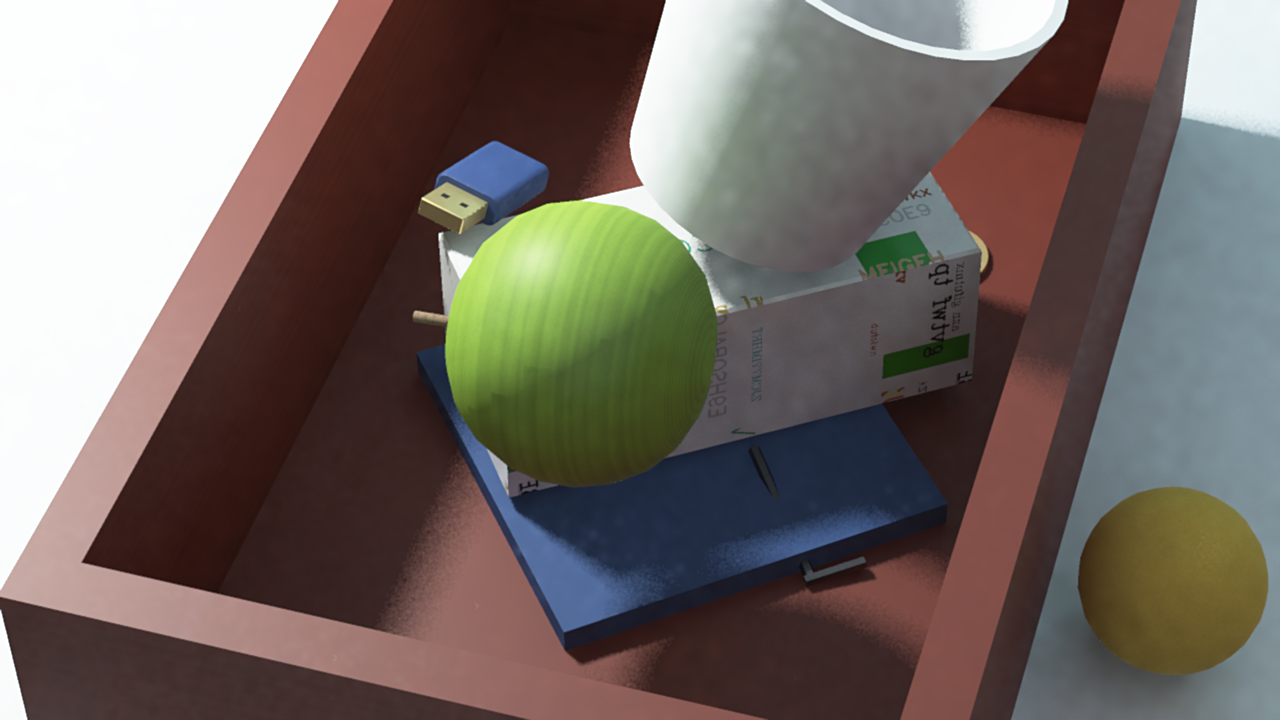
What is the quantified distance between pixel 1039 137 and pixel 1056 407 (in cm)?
18.3

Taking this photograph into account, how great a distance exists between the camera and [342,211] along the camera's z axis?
803 mm

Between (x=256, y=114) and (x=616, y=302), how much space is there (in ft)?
0.763

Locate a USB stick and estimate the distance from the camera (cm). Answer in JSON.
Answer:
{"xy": [484, 188], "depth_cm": 78.2}

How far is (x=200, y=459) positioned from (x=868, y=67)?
176mm

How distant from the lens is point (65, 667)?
2.254ft

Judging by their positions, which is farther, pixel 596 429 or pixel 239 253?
pixel 239 253

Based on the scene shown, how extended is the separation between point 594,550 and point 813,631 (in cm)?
5.5

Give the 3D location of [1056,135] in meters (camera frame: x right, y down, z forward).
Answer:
(0.112, -0.060, 0.877)

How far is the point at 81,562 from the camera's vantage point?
682mm

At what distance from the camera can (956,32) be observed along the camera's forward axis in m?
0.765

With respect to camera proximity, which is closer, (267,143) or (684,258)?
(684,258)

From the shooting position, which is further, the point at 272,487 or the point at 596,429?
the point at 272,487

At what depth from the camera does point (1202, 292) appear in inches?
33.03

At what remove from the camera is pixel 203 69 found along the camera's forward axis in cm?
90.7

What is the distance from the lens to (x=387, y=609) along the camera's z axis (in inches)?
30.14

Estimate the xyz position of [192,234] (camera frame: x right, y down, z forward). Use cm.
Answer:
(-11.8, -3.3, 86.0)

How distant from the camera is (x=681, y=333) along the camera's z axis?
699 mm
